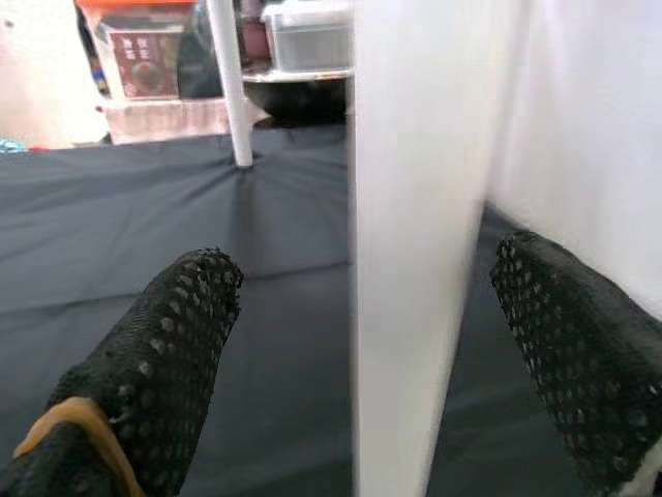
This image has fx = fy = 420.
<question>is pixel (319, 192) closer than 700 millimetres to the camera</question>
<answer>yes</answer>
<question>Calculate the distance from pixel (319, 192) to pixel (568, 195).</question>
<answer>roughly 279 millimetres</answer>
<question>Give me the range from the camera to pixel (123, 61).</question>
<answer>roughly 1196 millimetres</answer>
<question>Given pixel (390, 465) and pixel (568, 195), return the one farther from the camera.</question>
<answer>pixel (568, 195)</answer>
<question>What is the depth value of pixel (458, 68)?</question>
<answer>roughly 69 millimetres</answer>
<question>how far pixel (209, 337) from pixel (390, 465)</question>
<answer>roughly 66 millimetres</answer>
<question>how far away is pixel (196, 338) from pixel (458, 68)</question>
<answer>roughly 64 millimetres</answer>
